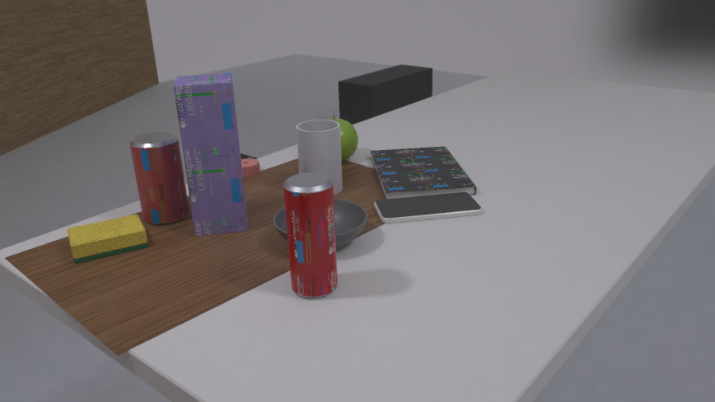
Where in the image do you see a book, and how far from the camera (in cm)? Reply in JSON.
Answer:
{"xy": [420, 172], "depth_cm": 100.9}

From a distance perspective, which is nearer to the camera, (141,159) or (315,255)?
(315,255)

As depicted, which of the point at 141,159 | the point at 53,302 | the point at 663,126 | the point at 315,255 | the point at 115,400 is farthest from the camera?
the point at 115,400

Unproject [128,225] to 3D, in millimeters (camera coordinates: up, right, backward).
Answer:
(-32, -305, -817)

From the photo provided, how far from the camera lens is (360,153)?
1155mm

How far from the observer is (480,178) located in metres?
1.02

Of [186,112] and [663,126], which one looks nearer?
[186,112]

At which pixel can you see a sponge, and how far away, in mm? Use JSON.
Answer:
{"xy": [107, 238], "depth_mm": 786}

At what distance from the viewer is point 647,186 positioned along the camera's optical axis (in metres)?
0.96

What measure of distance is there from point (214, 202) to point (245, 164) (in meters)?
0.24

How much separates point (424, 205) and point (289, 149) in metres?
0.39

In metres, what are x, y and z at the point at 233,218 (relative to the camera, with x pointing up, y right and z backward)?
(-0.025, -0.171, -0.843)

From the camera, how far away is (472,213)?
0.88 m

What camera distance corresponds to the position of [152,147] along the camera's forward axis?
2.731 feet

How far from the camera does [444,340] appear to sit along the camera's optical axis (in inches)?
23.94

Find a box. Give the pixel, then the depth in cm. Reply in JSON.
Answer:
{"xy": [211, 152], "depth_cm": 80.2}

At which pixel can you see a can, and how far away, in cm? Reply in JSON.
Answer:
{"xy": [159, 177], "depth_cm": 85.0}

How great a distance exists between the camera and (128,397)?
67.97 inches

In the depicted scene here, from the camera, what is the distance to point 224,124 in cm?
79.1

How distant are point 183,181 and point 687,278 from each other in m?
2.01

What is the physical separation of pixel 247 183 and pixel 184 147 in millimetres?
239
